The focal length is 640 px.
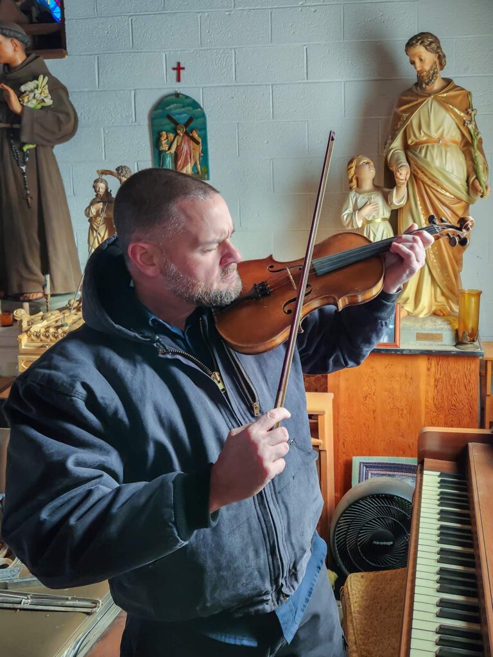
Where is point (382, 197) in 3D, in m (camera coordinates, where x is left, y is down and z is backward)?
(-0.59, -0.57, -2.76)

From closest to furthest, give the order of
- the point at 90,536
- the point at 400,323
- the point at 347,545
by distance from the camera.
the point at 90,536 → the point at 347,545 → the point at 400,323

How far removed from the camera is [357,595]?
5.45 ft

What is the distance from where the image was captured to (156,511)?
2.81 ft

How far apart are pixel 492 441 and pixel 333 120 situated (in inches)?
74.2

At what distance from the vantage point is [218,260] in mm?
1149

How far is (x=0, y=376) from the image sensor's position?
3.23 m

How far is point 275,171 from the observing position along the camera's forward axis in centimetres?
308

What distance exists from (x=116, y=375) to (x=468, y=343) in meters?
1.93

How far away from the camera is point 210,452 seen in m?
1.05

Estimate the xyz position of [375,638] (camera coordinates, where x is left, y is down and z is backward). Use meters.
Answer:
(-0.30, 0.73, -1.51)

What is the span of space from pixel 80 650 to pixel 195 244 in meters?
1.03

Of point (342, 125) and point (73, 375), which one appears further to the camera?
point (342, 125)

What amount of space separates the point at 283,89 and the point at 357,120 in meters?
0.38

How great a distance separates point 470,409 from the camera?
8.52ft

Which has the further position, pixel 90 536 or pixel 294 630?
pixel 294 630

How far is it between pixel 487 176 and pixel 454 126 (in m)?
0.25

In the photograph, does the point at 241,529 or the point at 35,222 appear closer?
the point at 241,529

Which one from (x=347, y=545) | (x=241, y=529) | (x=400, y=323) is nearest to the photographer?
(x=241, y=529)

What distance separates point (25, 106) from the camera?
10.0ft

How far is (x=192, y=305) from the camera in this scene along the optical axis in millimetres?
1161

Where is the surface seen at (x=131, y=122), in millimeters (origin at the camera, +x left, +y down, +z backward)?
(570, -1027, -3186)

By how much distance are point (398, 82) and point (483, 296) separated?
1051mm
